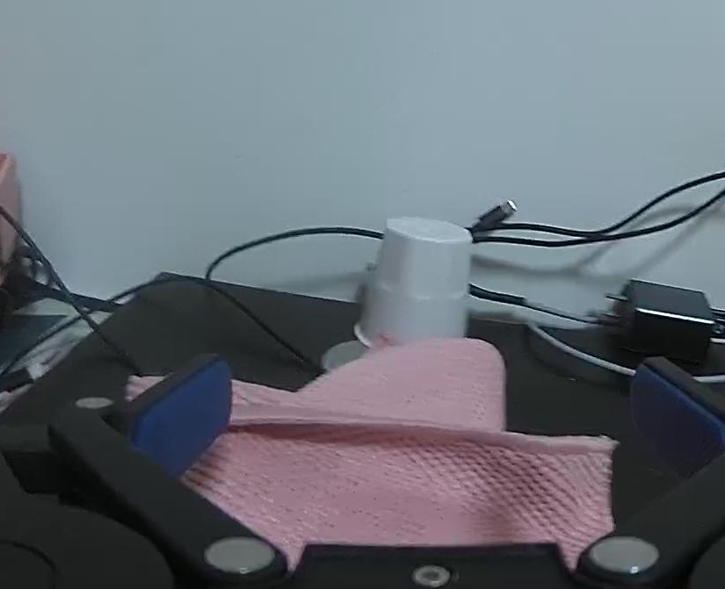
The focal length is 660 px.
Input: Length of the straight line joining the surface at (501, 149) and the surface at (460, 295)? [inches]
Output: Around 4.5 in
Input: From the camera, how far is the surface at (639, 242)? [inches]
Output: Around 16.4 in
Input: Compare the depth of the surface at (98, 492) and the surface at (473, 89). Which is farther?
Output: The surface at (473, 89)
